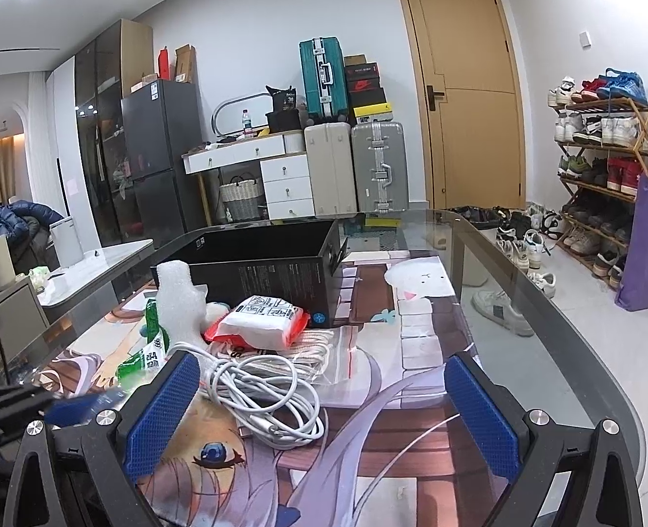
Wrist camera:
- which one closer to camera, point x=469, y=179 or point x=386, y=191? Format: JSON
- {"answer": "point x=386, y=191"}
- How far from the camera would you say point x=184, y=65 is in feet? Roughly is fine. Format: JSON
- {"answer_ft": 7}
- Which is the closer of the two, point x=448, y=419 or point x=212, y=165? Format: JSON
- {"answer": "point x=448, y=419"}
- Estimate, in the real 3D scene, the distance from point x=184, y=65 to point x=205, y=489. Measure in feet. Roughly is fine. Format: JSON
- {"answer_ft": 10}
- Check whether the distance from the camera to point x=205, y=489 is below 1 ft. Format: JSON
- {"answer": true}
